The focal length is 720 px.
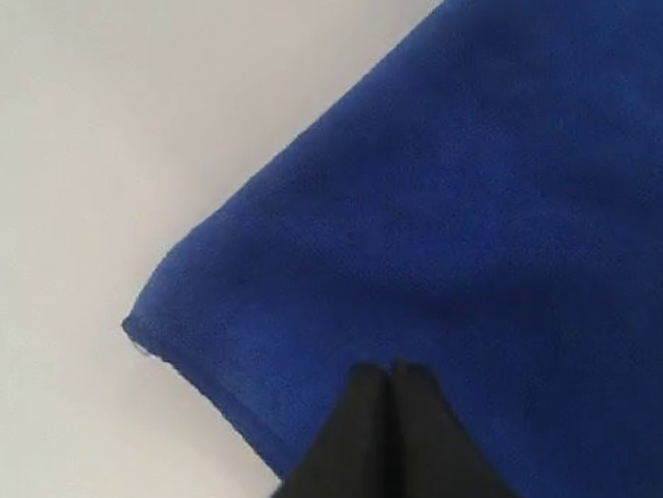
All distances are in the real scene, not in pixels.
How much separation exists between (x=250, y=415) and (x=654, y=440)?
121 mm

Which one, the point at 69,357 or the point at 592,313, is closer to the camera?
the point at 592,313

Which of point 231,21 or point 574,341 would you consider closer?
point 574,341

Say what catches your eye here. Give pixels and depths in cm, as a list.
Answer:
- towel (573, 200): 22.9 cm

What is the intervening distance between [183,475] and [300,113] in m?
0.142

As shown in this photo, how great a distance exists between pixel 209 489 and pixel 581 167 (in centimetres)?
16.9

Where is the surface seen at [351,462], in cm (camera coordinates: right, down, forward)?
(0.2, 2.5, 8.6)

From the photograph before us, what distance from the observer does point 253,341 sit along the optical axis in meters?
0.218

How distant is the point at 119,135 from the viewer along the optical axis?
0.294m

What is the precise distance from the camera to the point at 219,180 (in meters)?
0.285

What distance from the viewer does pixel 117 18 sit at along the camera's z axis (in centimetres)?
30.5

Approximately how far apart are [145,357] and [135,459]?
0.117ft

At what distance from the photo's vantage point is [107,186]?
290 mm

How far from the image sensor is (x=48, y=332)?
279 mm

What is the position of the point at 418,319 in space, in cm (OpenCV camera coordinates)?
(2.7, 2.2, 22.0)

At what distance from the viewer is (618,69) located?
23.6cm

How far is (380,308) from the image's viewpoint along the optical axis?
221mm

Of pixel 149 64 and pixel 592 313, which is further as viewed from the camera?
pixel 149 64
